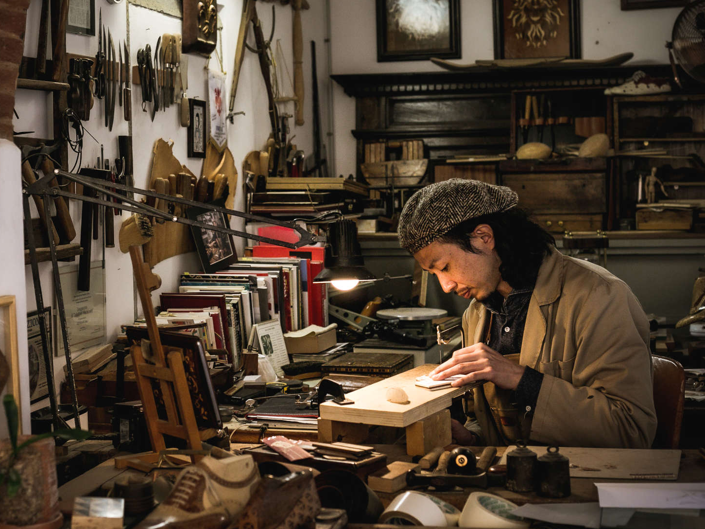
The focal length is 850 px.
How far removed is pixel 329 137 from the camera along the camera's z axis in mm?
7743

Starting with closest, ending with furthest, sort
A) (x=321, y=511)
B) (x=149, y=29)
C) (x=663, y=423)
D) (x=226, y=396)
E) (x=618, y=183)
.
(x=321, y=511) → (x=663, y=423) → (x=226, y=396) → (x=149, y=29) → (x=618, y=183)

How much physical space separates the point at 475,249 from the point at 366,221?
3.74 metres

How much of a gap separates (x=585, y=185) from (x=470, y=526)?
5549 millimetres

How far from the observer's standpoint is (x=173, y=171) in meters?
4.17

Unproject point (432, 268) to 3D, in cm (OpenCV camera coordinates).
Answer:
(27, 1, 294)

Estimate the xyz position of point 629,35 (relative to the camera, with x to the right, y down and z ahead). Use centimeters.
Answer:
(246, -203, 760)

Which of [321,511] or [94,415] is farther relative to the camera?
[94,415]

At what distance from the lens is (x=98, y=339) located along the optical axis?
3486mm

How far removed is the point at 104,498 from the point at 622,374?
5.17ft

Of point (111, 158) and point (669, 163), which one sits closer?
point (111, 158)

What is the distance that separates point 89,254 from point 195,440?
134cm

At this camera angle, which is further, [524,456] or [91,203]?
[91,203]

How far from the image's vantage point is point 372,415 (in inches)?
95.8

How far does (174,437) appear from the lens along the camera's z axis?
2484mm

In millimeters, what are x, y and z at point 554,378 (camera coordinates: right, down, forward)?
(627, 354, 2668)

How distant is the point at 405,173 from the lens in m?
7.55

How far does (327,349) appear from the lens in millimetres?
4380

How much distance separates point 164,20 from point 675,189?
4928 mm

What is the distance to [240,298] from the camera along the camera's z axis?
3994 mm

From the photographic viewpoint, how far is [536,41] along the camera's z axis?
7.64 metres

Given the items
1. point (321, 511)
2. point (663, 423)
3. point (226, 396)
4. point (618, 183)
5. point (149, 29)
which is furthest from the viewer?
point (618, 183)

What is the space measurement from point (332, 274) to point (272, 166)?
2775mm
